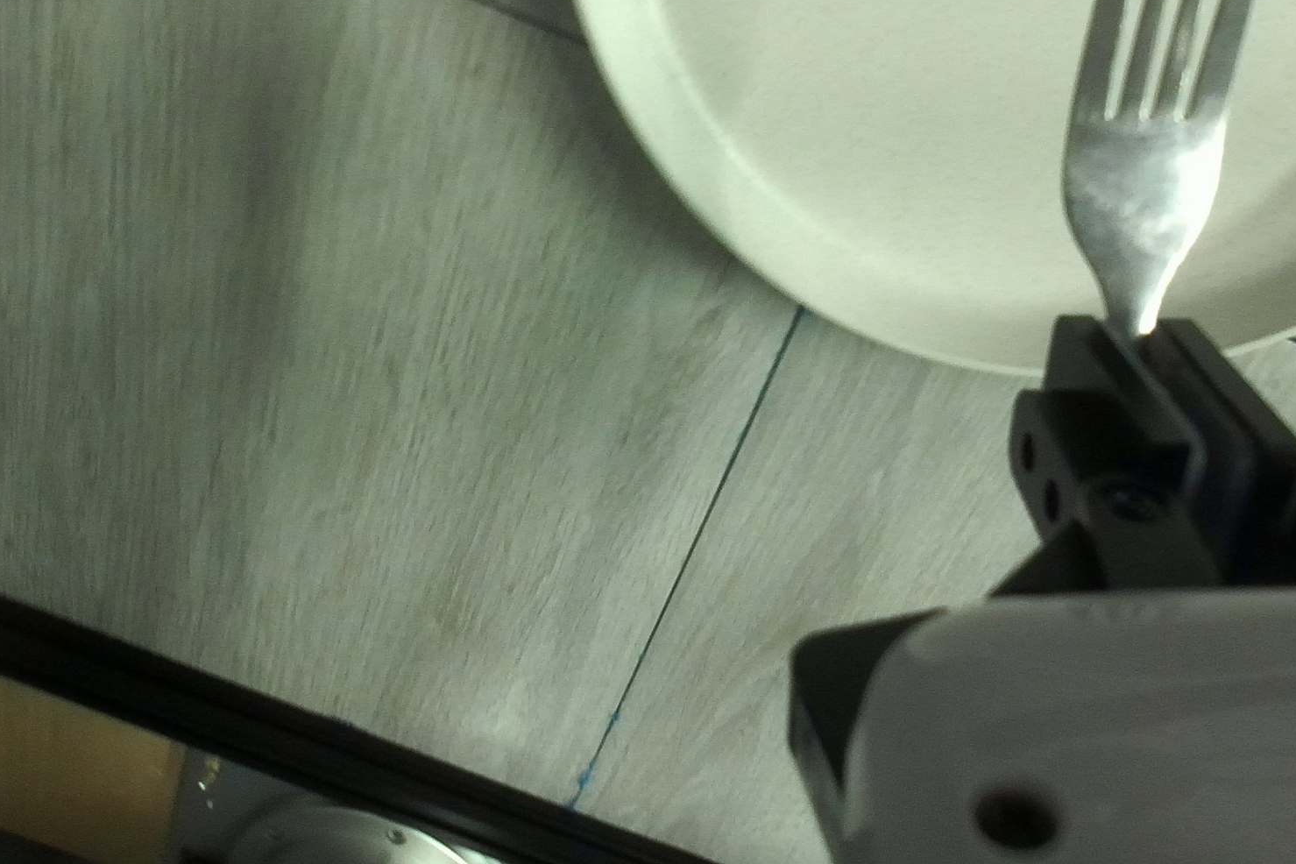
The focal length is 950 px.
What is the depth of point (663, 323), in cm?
28.9
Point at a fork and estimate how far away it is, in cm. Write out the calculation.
Location: (1147, 116)
Endpoints: (1073, 104), (1224, 134)
Apparent size = √((1224 - 1073)² + (134 - 104)²) = 154 px
Physical size ≈ 2.3 cm
Distance = focal length · physical size / apparent size = 950 · 2.3 / 154 = 14.2 cm
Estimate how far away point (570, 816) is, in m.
0.393
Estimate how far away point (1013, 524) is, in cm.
30.6
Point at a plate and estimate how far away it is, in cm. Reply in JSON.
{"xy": [837, 57], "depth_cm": 24.6}
